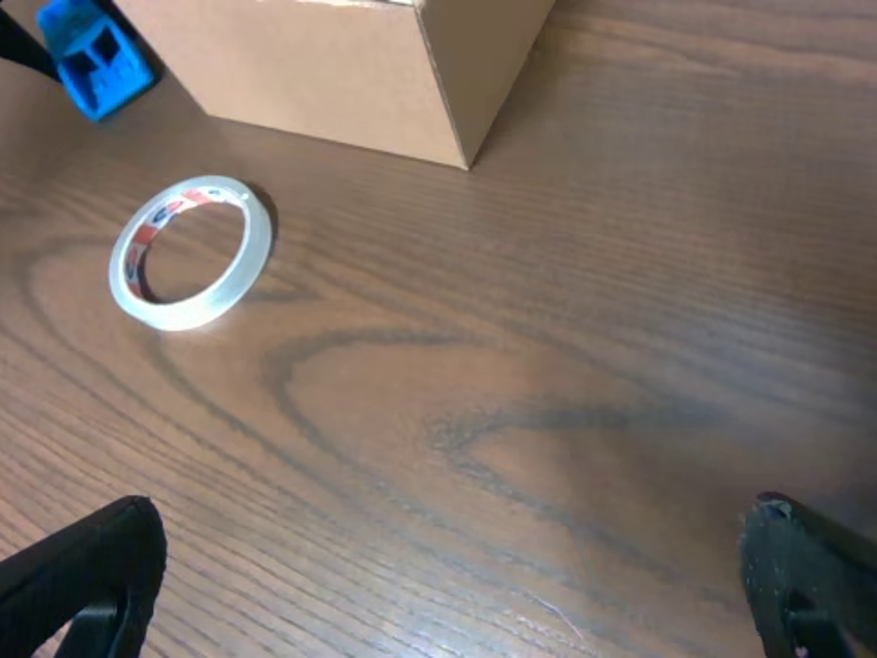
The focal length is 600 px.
In the camera view, which way is the blue case near (106, 74) from the box near (373, 74): left or right?
A: left B: right
Answer: A
camera-relative depth of the box near (373, 74) versus the blue case near (106, 74): closer or farther?
A: farther B: closer
Answer: B
